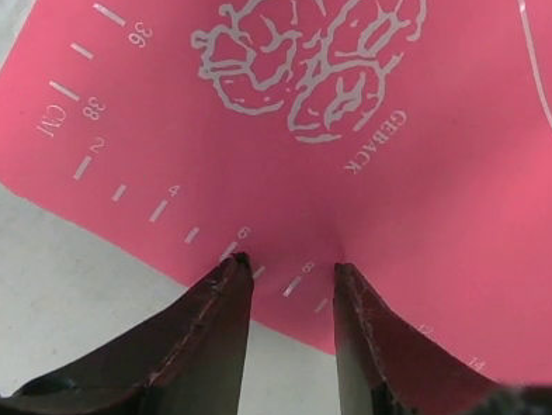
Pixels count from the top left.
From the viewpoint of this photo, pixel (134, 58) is 123mm away.
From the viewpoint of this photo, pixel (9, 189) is 137mm away.
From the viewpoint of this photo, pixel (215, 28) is 119mm away.
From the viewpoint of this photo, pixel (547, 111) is 129mm away.
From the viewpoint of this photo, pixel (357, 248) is 146mm away.
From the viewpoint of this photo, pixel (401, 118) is 129mm away.
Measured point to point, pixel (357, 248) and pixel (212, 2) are 66mm apart.
